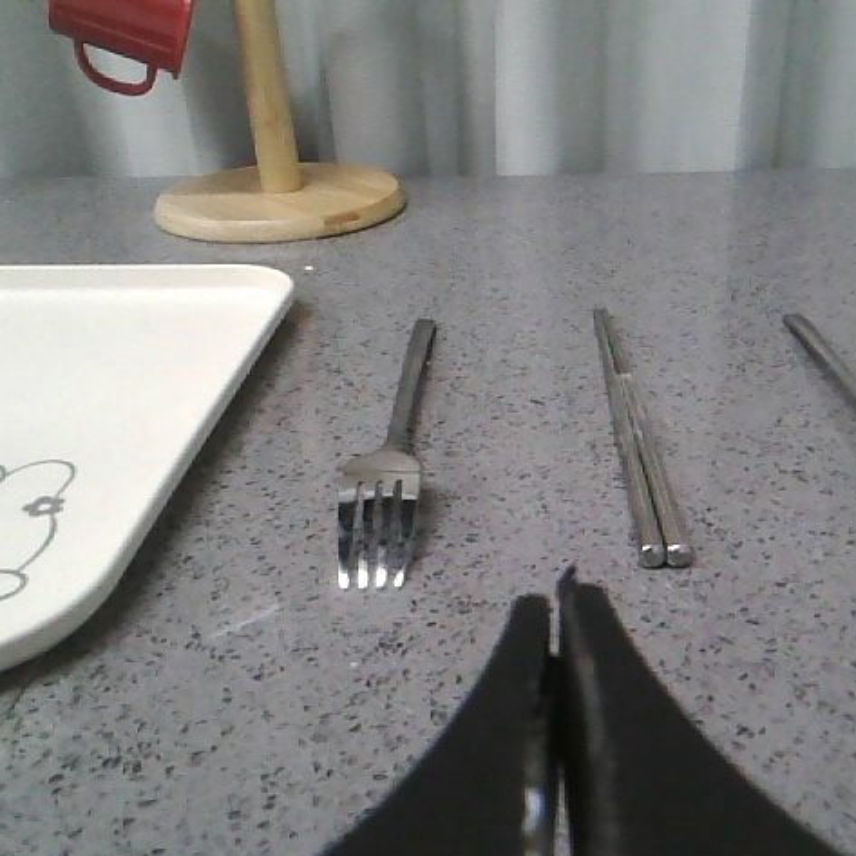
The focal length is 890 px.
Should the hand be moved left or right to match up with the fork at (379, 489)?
Left.
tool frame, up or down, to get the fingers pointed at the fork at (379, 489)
Down.
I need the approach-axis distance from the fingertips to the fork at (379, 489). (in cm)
14.1 cm.
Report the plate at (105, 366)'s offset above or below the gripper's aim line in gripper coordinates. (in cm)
Down by 3.8 cm.
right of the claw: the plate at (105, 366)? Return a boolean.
False
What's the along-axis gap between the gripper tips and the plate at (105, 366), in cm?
24.5 cm.
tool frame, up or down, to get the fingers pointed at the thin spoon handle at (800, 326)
Down.
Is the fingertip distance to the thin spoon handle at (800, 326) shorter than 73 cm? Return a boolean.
True
